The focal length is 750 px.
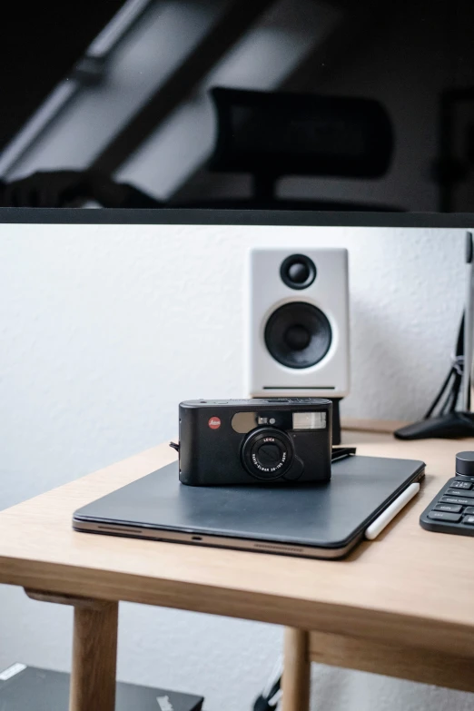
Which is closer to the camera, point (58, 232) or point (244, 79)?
point (244, 79)

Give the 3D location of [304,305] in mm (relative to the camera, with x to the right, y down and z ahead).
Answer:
(88, -65, 966)

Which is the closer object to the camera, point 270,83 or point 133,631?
point 270,83

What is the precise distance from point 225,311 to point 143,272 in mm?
164

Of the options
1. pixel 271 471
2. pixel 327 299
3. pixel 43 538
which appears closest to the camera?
pixel 43 538

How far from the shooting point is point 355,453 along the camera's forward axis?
2.67ft

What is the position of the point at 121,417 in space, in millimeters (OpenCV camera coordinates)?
(-208, 111, 1339)

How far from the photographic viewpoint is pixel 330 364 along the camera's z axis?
95cm

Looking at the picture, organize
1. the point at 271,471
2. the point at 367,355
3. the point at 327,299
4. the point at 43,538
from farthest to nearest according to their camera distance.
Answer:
the point at 367,355
the point at 327,299
the point at 271,471
the point at 43,538

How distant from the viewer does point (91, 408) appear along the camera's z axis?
1354 mm

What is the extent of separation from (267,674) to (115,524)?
0.89 metres

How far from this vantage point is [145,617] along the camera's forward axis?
1.34 metres

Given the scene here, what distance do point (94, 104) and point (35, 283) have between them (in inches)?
23.2

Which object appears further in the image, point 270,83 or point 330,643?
point 330,643

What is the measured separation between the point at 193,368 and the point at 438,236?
46cm

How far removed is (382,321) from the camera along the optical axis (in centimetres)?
120

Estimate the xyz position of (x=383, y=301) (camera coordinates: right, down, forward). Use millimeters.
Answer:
(234, -87, 1191)

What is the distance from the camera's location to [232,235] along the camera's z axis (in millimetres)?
1263

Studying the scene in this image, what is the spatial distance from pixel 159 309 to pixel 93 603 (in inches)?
32.4

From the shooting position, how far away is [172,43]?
0.81m

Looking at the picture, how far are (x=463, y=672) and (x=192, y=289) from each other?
72cm

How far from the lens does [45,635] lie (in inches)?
56.2

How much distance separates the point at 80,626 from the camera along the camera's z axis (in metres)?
0.57
